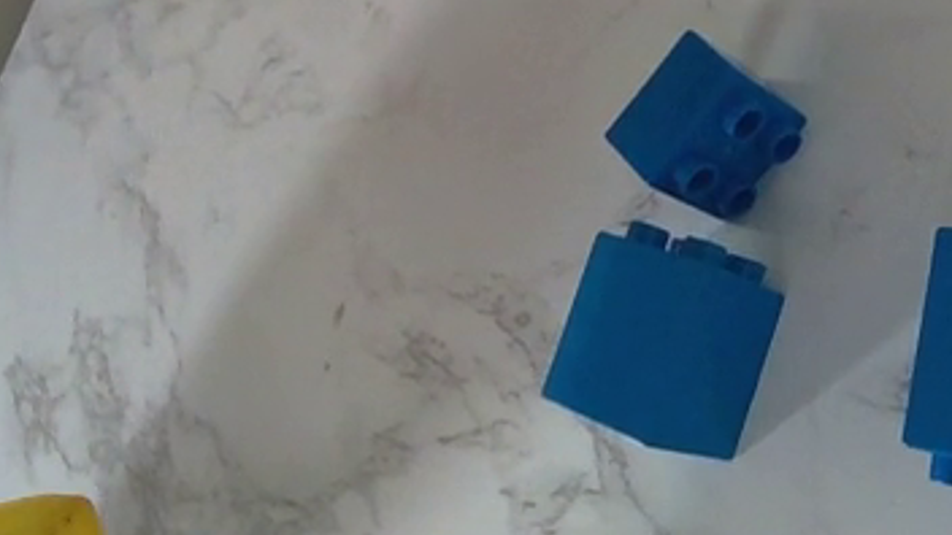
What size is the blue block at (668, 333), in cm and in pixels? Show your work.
Physical size ≈ 4.2 cm
Opposite edges: (635, 435), (700, 240)
Size in pixels = √((700 − 635)² + (435 − 240)²) = 206 px
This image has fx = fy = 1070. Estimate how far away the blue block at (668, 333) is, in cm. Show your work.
Depth = focal length × physical size / size in pixels = 1070 × 4.2 / 206 = 21.8 cm
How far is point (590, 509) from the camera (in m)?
0.251
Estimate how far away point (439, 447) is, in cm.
28.7
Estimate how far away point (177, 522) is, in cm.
34.9
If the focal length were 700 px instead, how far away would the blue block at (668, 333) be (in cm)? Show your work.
Depth = focal length × physical size / size in pixels = 700 × 4.2 / 206 = 14.3 cm
